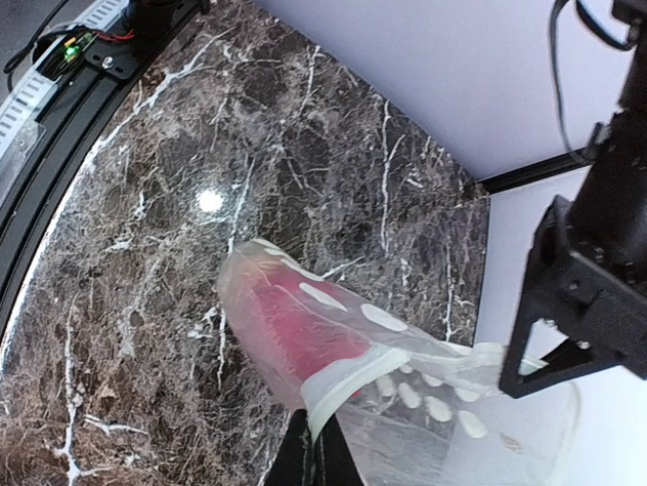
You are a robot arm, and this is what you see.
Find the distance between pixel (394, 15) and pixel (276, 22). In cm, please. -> 19.6
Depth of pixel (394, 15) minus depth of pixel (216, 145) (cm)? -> 9.0
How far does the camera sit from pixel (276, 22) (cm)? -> 49.3
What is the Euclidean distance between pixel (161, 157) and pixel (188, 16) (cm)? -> 22.8
